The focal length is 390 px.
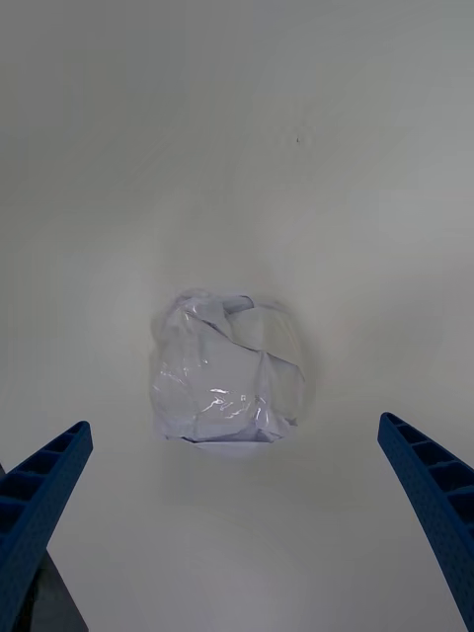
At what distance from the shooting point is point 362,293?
216 mm

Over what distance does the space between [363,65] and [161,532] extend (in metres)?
0.286

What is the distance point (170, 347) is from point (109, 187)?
111 mm

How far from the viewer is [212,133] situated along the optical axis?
21.6cm

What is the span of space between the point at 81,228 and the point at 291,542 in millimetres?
209

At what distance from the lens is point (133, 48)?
21.6cm

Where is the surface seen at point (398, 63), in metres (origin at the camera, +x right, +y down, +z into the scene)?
(0.095, -0.146, 0.219)

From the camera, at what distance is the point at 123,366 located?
21.2 centimetres

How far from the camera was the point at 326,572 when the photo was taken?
21.3 cm

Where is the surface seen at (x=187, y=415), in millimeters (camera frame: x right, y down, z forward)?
(-18, 38, 154)

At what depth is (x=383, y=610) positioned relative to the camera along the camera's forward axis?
0.700 ft

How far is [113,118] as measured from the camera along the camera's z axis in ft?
0.704

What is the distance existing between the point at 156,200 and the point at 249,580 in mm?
216

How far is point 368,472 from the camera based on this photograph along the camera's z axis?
21.4 cm

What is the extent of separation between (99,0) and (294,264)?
0.185 m

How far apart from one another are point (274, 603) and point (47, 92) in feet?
1.021

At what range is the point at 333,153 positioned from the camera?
217 millimetres

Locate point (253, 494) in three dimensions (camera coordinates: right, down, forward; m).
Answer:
(0.011, 0.096, 0.213)
